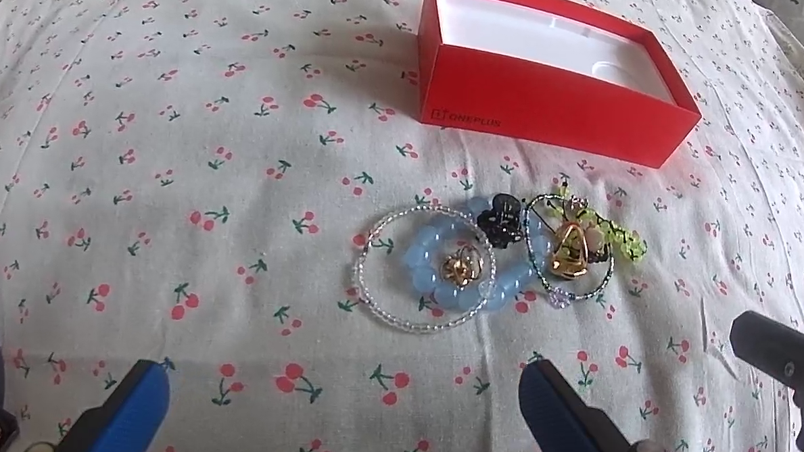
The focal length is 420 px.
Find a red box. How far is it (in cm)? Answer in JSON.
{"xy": [555, 119], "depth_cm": 20.8}
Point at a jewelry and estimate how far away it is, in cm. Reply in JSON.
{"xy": [500, 254], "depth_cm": 19.0}
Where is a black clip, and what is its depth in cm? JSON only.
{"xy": [502, 220], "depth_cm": 18.5}
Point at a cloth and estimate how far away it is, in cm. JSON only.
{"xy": [223, 201], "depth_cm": 19.8}
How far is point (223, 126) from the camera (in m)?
0.218
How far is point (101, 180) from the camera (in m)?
0.208
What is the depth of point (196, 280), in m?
0.181
